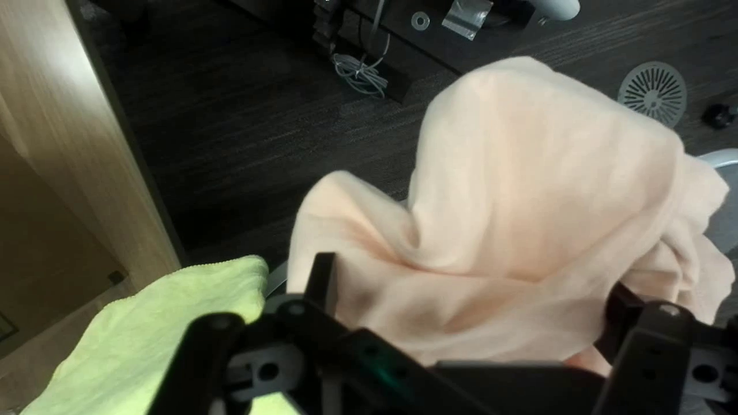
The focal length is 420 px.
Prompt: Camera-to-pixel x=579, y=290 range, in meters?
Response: 0.134 m.

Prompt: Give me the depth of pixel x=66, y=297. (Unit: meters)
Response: 0.413 m.

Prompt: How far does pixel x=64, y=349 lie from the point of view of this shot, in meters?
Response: 0.529 m.

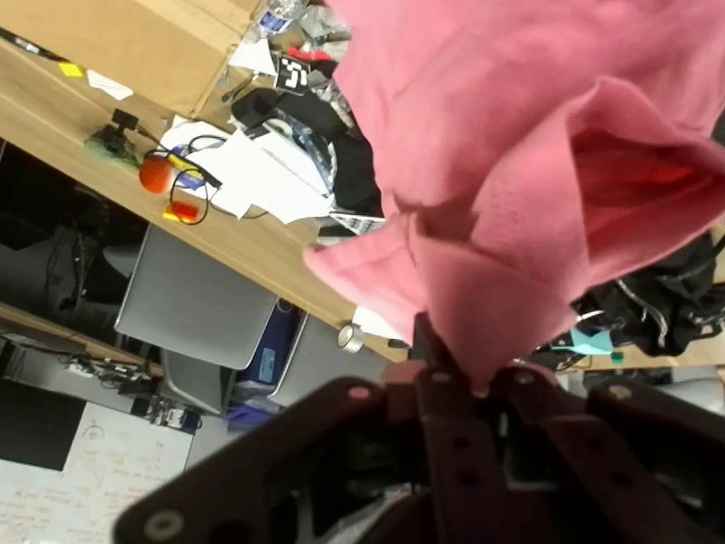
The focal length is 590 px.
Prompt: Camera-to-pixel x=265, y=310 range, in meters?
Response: 1.905 m.

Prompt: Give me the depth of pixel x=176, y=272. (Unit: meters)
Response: 1.785 m.

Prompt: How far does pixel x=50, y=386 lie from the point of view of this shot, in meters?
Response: 3.148 m.

